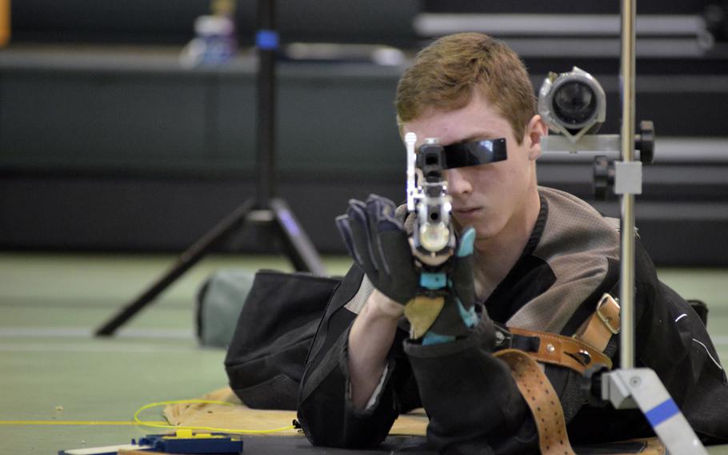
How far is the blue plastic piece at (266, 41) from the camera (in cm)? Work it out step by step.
Endpoints: (256, 40), (278, 40)
Actual size: about 9.1 cm
Size in pixels = 278 - 256 = 22 px
Focal length: about 2350 px
Distance from the camera = focal length * actual size / size in pixels = 2350 * 9.1 / 22 = 972.0 cm
